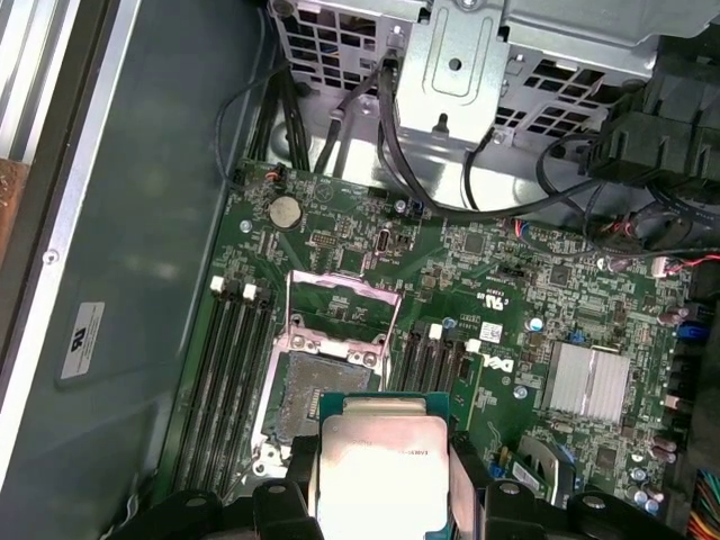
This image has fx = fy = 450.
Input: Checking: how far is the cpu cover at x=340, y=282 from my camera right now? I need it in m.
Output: 0.288 metres
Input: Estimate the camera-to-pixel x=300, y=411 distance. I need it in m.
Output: 0.278 metres
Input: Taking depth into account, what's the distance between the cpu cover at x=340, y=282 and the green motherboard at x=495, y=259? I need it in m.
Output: 0.101 metres
